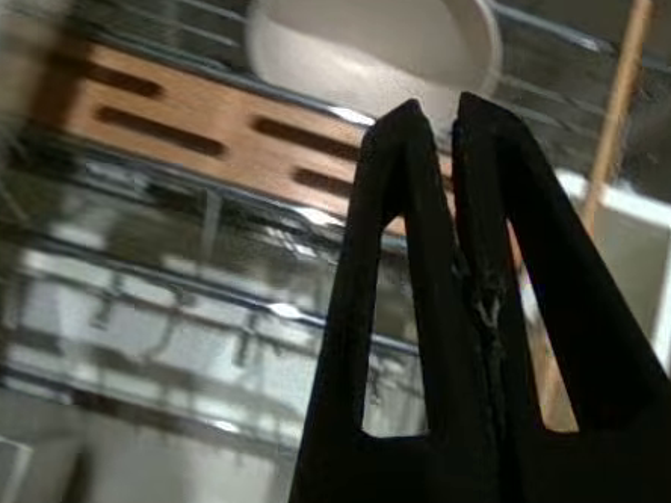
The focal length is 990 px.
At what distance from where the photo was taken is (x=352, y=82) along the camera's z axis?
49.6 cm

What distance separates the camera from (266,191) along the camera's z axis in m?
0.444

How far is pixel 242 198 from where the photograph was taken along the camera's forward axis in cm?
44.2

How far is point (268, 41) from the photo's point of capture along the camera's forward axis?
1.561ft

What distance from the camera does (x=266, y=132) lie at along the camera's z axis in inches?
17.71

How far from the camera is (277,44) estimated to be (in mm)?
479
